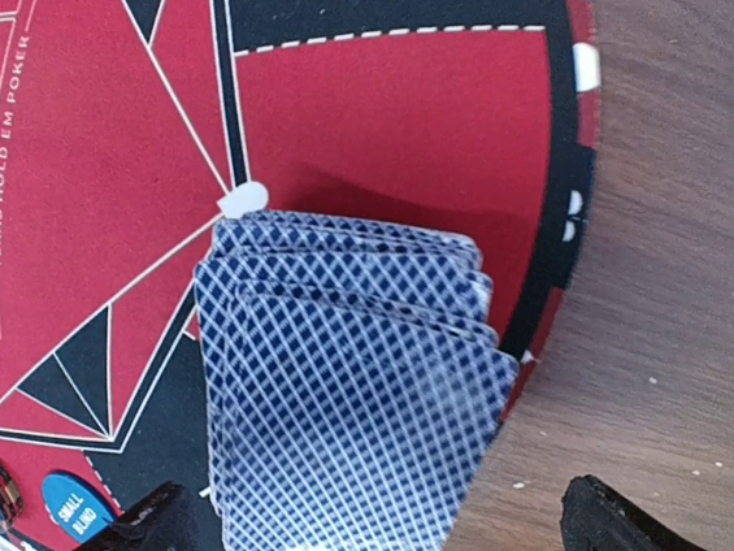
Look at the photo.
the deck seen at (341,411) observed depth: 0.098 metres
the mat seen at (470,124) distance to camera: 0.111 metres
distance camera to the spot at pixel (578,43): 0.102 metres
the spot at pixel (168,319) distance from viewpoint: 0.133 metres
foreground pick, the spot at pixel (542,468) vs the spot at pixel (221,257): the spot at pixel (221,257)
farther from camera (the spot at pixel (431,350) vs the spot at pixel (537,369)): the spot at pixel (537,369)
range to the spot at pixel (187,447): 0.144 metres
